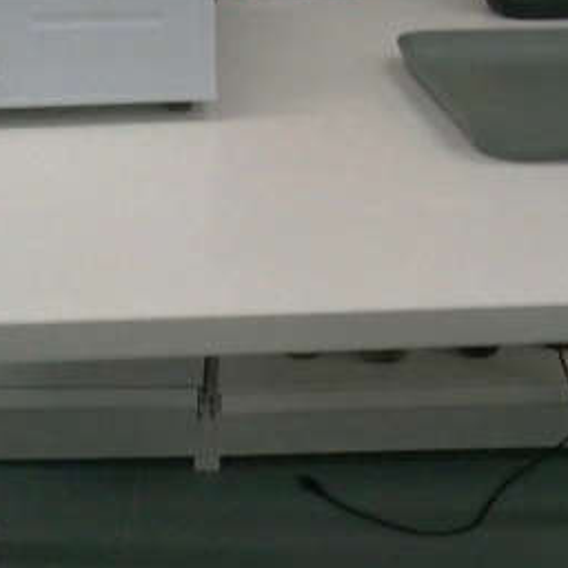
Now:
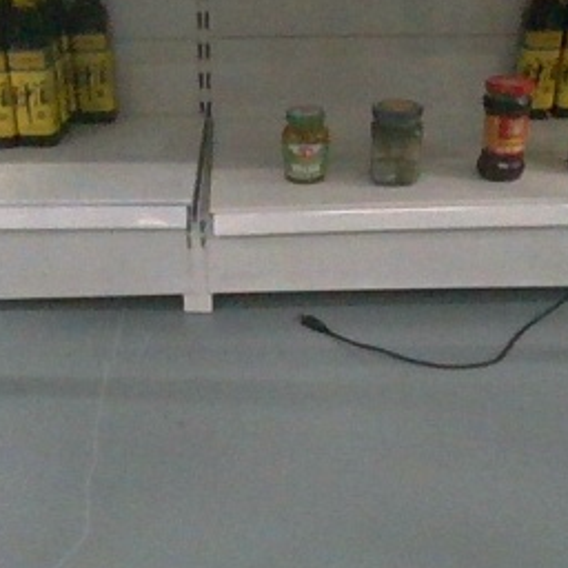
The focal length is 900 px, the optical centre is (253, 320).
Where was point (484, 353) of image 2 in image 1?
[462, 519]
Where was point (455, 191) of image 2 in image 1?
[437, 369]
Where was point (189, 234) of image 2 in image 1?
[200, 408]
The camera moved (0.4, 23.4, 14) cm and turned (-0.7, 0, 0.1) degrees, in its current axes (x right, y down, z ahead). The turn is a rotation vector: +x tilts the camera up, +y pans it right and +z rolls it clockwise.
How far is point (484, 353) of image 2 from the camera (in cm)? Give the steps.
In image 1: (462, 519)
Lens distortion: small
Without the rotation = (462, 519) rotated by (0.7, 0, -0.1) degrees = (462, 507)
Parallax in y = 507 − 353 = 154 px
Pixels from centre = 507 − 320 = 187 px
Depth = (focal length × move down − pixels from centre × move ahead) ÷ parallax = (900 × 23.4 − 187 × 14) ÷ 154 = (21060 − 2618) ÷ 154 = 18442 ÷ 154 = 119.8 cm
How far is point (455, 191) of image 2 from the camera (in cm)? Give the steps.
In image 1: (437, 369)
Lens distortion: small
Without the rotation = (437, 369) rotated by (0.7, 0, -0.1) degrees = (437, 358)
Parallax in y = 358 − 191 = 167 px
Pixels from centre = 358 − 320 = 38 px
Depth = (focal length × move down − pixels from centre × move ahead) ÷ parallax = (900 × 23.4 − 38 × 14) ÷ 167 = (21060 − 532) ÷ 167 = 20528 ÷ 167 = 122.9 cm
